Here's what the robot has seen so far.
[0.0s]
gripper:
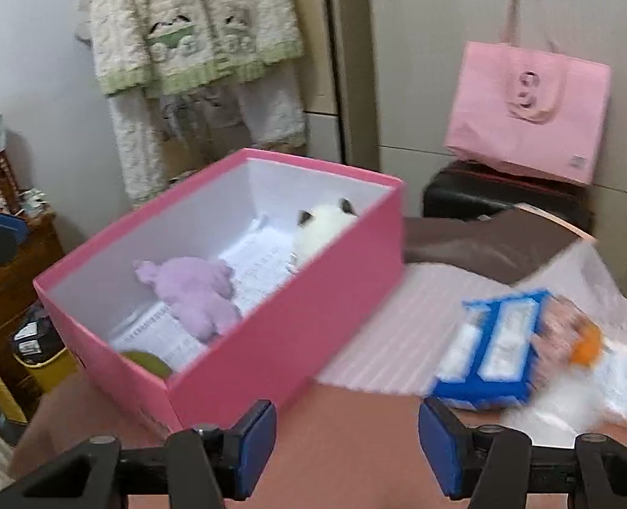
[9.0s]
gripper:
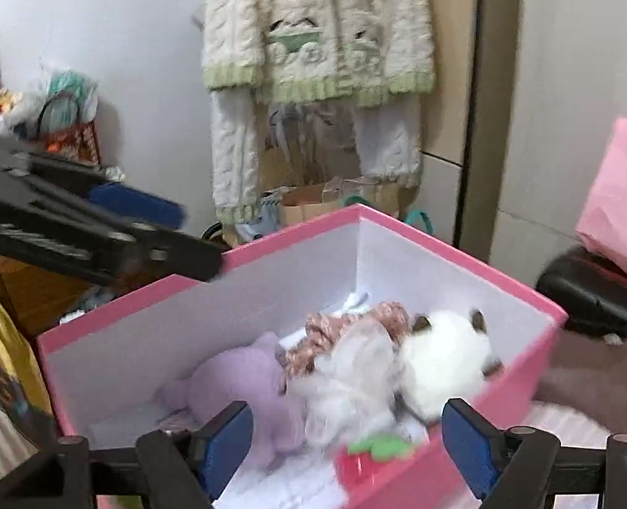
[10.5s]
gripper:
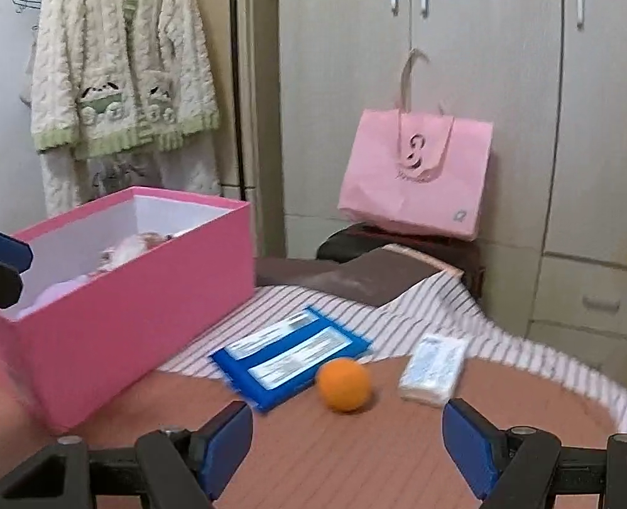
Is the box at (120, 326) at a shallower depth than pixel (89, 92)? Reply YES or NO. YES
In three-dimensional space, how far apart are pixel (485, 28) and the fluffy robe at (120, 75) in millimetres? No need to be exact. 911
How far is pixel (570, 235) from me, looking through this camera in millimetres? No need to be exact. 981
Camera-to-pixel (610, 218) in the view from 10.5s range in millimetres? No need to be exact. 921
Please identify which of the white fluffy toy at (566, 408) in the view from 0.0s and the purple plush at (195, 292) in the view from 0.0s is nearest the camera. white fluffy toy
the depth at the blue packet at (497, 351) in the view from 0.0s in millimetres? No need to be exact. 335
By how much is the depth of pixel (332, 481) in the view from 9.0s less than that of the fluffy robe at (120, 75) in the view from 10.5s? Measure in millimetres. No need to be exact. 821
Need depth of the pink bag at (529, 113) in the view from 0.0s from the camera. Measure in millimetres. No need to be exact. 838
